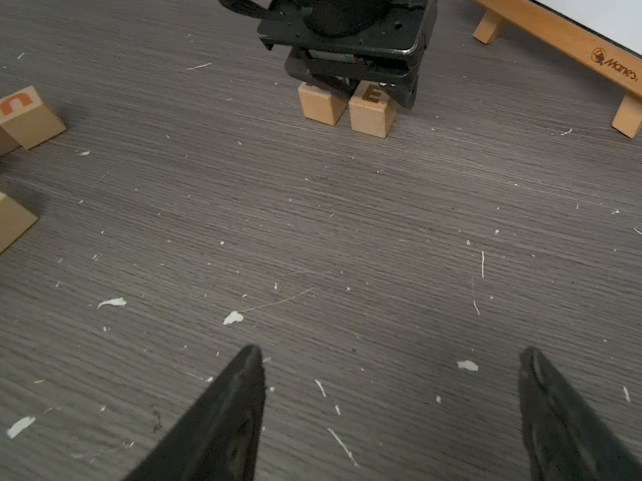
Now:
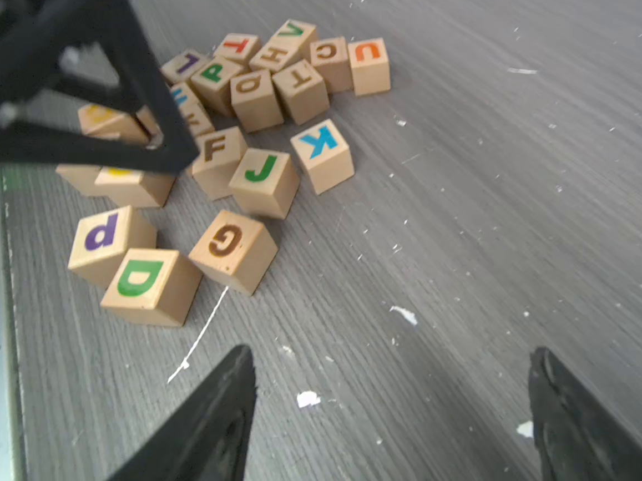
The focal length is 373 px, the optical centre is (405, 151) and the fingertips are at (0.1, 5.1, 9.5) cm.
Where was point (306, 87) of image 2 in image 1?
out of view
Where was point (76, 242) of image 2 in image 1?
out of view
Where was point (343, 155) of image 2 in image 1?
[3, 205]
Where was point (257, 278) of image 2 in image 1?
out of view
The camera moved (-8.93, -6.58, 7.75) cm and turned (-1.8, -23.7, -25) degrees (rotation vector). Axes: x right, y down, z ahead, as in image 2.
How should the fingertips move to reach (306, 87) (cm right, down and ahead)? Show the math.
Match in image 1: out of view, so can't triangulate
Estimated depth ≈ 27.1 cm
Right of the camera ≈ -7.2 cm
Down from the camera ≈ -4.3 cm
Offset = (right, down, depth) - fingertips = (-7.2, -4.3, 27.1) - (0.1, 5.1, 9.5) = (-7.3, -9.4, 17.6) cm
Would closing now pinch that exact spot? no
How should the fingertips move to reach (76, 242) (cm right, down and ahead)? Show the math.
Match in image 1: out of view, so can't triangulate
Estimated depth ≈ 20.9 cm
Right of the camera ≈ -18.4 cm
Down from the camera ≈ 4.8 cm
Offset = (right, down, depth) - fingertips = (-18.4, 4.8, 20.9) - (0.1, 5.1, 9.5) = (-18.5, -0.3, 11.4) cm
Would closing now pinch that exact spot? no
